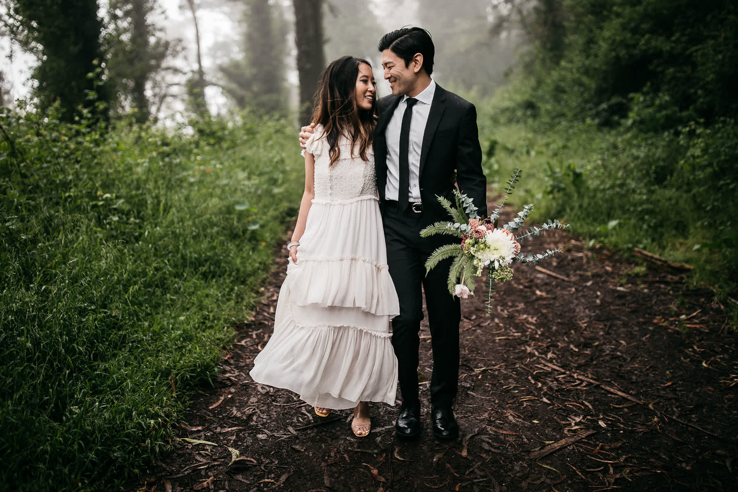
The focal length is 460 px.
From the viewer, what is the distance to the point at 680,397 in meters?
3.29

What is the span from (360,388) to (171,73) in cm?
1930

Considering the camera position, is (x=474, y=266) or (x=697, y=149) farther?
(x=697, y=149)

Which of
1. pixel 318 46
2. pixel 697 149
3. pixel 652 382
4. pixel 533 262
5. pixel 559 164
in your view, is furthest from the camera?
pixel 318 46

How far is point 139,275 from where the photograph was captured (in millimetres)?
4023

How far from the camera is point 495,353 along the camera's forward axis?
404 centimetres

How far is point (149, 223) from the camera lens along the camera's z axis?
4.82 meters

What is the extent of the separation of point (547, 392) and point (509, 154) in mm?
8254

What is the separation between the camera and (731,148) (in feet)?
19.7

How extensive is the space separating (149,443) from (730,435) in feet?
11.6

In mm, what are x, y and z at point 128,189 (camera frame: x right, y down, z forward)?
(-2699, -633, 5125)

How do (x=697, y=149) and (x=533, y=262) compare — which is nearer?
(x=533, y=262)

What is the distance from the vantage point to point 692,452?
8.93 feet

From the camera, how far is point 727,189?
5727mm

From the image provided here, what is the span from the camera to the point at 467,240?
92.6 inches

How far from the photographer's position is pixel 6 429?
2.30 metres

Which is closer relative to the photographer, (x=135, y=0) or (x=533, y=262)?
(x=533, y=262)

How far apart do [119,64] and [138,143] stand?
212 inches

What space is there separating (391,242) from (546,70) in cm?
1442

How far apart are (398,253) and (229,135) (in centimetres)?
733

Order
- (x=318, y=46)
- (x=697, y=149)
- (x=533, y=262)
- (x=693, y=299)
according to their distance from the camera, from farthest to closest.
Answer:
(x=318, y=46) → (x=697, y=149) → (x=693, y=299) → (x=533, y=262)

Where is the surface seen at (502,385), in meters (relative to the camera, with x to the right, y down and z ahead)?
(1.04, 1.08, 3.54)

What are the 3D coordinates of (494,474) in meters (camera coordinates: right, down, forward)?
(0.71, 1.30, 2.59)
